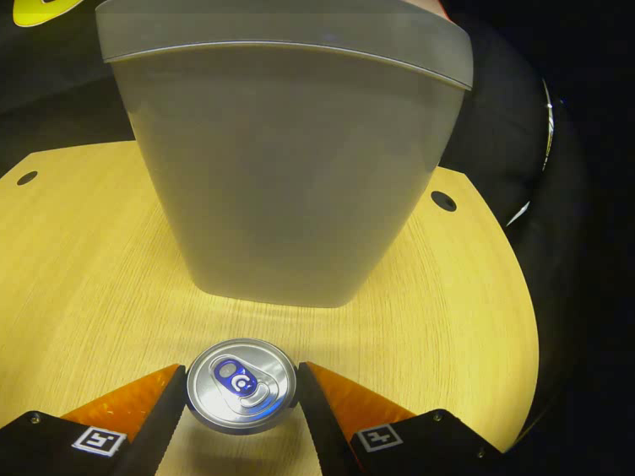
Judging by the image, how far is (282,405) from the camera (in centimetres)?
10.4

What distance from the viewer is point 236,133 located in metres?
0.12

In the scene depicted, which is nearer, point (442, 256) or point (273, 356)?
point (273, 356)

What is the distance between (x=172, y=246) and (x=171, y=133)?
20.6 cm

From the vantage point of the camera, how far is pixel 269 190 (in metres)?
0.15

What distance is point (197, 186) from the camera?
146 millimetres

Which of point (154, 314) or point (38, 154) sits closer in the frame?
point (154, 314)

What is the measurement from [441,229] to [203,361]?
1.364 feet

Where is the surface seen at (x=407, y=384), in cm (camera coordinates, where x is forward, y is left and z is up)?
(22.5, -10.2, -16.0)

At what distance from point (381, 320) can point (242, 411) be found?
0.20 m

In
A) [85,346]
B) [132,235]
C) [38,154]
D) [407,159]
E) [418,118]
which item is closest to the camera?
[418,118]

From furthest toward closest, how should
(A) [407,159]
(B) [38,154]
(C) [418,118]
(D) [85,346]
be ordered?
(B) [38,154]
(D) [85,346]
(A) [407,159]
(C) [418,118]

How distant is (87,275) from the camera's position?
8.66 inches

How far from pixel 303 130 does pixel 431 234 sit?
0.34 metres

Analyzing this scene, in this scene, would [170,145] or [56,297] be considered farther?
[56,297]

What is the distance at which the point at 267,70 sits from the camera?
0.313 feet

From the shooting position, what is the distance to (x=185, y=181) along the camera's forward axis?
0.469 ft

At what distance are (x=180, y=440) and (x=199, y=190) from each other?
0.23 metres

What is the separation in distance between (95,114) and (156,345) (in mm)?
599

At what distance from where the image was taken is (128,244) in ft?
0.87

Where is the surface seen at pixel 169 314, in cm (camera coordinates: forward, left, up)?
(22.1, 14.0, -8.4)

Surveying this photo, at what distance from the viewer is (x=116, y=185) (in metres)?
0.33

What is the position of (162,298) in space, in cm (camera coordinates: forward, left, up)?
(23.1, 15.3, -6.9)
